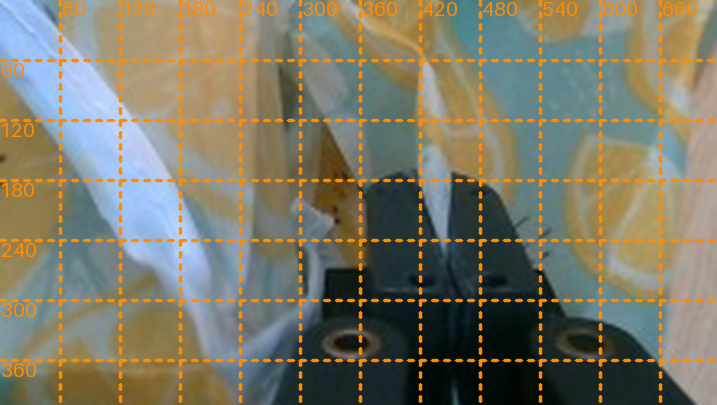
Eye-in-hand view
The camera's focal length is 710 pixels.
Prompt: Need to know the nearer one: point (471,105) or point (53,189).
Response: Point (53,189).

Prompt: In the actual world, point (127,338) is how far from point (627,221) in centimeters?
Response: About 7 cm.

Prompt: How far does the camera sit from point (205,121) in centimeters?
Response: About 8 cm.

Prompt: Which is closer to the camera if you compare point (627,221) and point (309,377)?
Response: Point (309,377).

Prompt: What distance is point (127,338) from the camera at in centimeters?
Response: About 8 cm.

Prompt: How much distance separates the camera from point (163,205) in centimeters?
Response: About 8 cm.

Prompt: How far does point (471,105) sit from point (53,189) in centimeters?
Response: About 7 cm.

